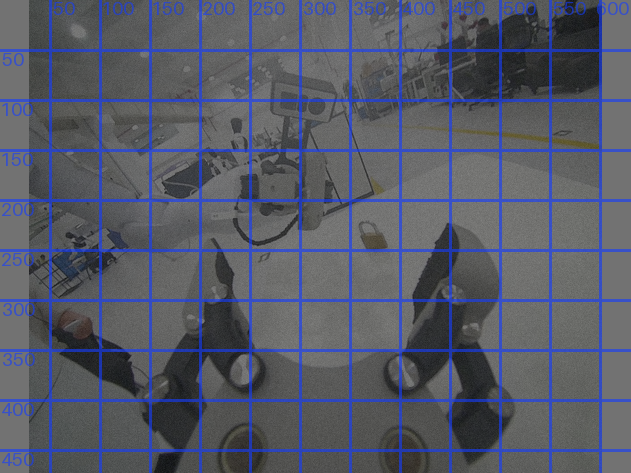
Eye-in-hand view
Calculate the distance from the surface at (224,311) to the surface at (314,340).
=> 258 millimeters.
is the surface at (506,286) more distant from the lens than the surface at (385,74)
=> No.
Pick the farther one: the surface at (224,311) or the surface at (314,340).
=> The surface at (314,340).
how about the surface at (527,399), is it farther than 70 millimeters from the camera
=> Yes.
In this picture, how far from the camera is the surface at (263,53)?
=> 5844 millimeters.
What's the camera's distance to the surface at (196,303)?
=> 89 millimeters.
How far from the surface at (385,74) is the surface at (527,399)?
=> 6891 millimeters.
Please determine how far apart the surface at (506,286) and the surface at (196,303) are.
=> 320 millimeters.
